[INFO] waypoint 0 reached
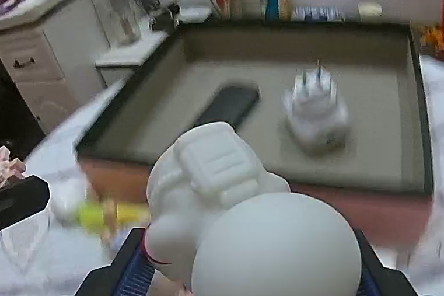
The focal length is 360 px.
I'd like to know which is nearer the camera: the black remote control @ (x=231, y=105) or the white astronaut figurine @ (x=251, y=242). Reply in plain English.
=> Weighing the black remote control @ (x=231, y=105) against the white astronaut figurine @ (x=251, y=242) for camera distance, the nearer is the white astronaut figurine.
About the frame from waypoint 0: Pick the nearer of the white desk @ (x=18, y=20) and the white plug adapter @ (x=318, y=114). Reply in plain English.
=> Of the white desk @ (x=18, y=20) and the white plug adapter @ (x=318, y=114), the camera is closer to the white plug adapter.
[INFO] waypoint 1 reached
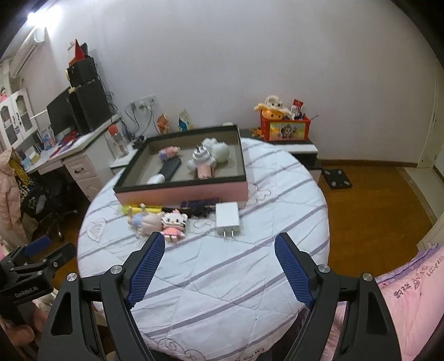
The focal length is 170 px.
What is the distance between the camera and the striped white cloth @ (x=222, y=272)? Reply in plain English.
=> The distance between the lens and the striped white cloth @ (x=222, y=272) is 22.7 cm.
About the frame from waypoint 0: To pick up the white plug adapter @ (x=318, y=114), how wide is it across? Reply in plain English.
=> To grasp the white plug adapter @ (x=318, y=114), the gripper must open about 5.3 cm.
